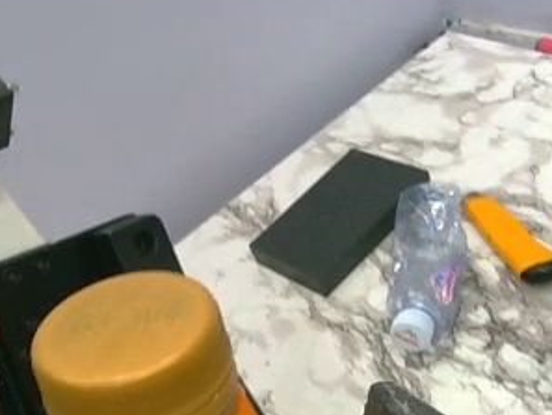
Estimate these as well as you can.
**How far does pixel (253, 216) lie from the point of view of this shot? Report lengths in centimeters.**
80.1 cm.

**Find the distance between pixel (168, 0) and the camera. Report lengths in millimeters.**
761 mm.

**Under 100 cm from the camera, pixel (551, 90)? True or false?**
True.

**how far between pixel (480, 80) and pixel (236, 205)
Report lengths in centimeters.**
30.0 cm.

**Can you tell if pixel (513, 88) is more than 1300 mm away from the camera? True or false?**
False.

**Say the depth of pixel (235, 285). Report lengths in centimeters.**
72.7 cm.

